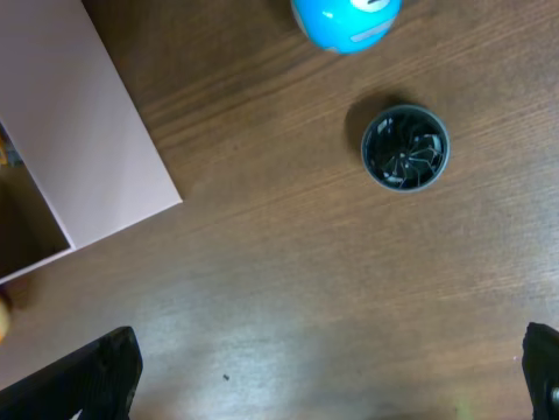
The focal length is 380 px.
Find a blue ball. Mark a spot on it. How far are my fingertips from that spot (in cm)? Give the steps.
Where the fingertips would meet: pixel (320, 347), depth ≈ 9.5 cm
Blue ball: pixel (344, 25), depth ≈ 19.3 cm
Ahead = object depth - fingertip depth = 19.3 - 9.5 = 9.8 cm
Right of the fingertips ≈ 1.2 cm
Down from the fingertips ≈ -12.9 cm
Distance = √(ahead² + right² + down²) = √(9.8² + 1.2² + (-12.9)²) = 16.2 cm
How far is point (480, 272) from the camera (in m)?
0.266
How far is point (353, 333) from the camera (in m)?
0.311
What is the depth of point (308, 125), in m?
0.267
